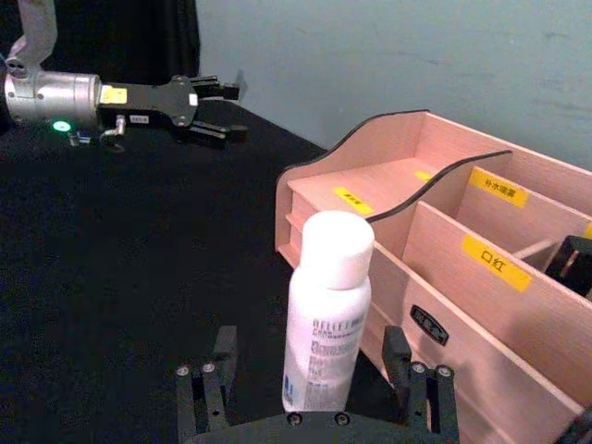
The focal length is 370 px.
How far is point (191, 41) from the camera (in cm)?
92.2
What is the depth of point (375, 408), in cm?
25.4
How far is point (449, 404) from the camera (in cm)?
12.3
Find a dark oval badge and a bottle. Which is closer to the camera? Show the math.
Dark oval badge: at (430, 324), depth ≈ 22.7 cm
Bottle: at (333, 338), depth ≈ 18.8 cm
Comparison: 18.8 < 22.7
Closer to the camera: bottle
